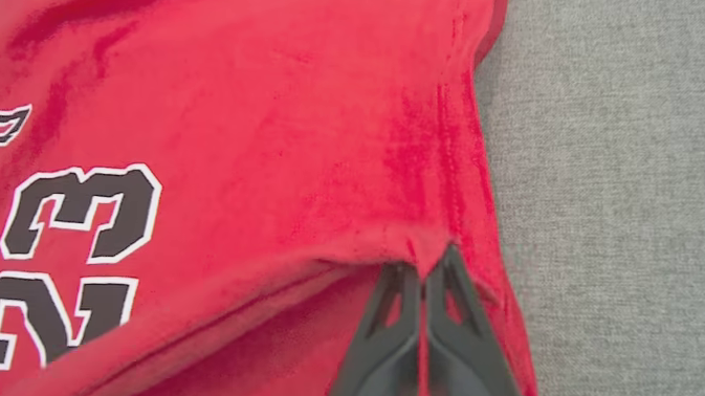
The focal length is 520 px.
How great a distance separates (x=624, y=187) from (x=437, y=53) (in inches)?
3.45

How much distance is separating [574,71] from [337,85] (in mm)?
94

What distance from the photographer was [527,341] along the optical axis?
15.8 cm

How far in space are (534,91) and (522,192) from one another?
4.3 centimetres

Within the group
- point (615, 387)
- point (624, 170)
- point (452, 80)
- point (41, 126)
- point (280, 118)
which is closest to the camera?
point (615, 387)

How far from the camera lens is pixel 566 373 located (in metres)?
0.152

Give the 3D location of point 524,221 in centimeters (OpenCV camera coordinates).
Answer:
(6.0, 0.8, 17.4)

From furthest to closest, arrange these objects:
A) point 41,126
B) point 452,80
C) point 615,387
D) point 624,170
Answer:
point 41,126 → point 452,80 → point 624,170 → point 615,387

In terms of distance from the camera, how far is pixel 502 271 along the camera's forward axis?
164 mm

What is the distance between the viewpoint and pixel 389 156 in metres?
0.195

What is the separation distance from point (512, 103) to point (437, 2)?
58 millimetres

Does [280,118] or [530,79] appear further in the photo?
[280,118]

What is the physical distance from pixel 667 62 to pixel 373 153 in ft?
0.379

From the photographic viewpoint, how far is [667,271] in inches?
6.06

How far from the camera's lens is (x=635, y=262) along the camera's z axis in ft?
0.518

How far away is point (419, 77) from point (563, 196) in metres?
0.073

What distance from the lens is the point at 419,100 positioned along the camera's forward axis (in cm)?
20.0

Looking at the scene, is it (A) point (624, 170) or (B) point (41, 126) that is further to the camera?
(B) point (41, 126)

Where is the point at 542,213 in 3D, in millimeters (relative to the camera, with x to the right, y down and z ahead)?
(66, 5, 173)

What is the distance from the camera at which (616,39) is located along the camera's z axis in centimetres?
19.3

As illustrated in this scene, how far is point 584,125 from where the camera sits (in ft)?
0.597

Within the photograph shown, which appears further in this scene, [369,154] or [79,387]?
[369,154]

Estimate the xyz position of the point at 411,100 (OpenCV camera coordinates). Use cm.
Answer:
(2.3, -3.8, 20.2)
